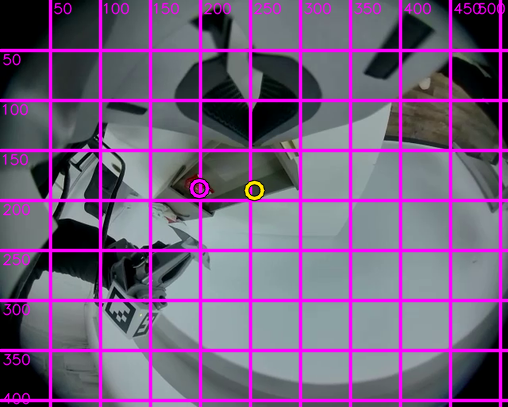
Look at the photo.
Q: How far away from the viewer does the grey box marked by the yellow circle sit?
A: 21.5cm.
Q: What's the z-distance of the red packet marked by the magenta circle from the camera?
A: 26.1cm.
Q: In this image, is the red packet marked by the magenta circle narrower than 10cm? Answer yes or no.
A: Yes.
